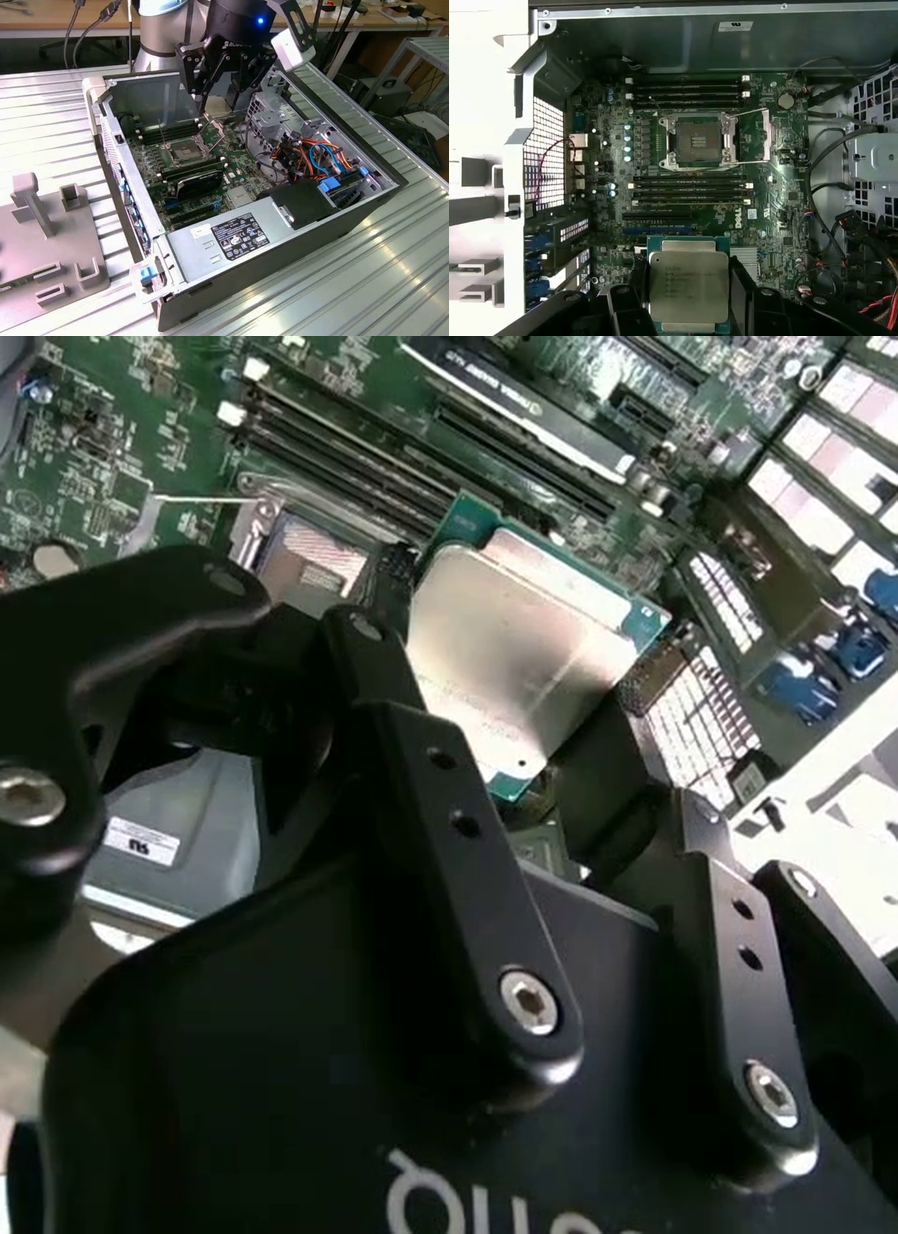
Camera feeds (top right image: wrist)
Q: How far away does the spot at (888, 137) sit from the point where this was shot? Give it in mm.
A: Depth: 272 millimetres.
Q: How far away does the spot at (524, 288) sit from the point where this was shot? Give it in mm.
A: Depth: 219 millimetres.
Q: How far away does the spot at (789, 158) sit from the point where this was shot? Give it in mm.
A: Depth: 360 millimetres.
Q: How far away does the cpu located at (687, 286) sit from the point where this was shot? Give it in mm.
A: Depth: 144 millimetres.
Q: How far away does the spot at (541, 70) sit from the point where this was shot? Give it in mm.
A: Depth: 238 millimetres.
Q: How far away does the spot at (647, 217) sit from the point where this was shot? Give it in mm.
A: Depth: 363 millimetres.
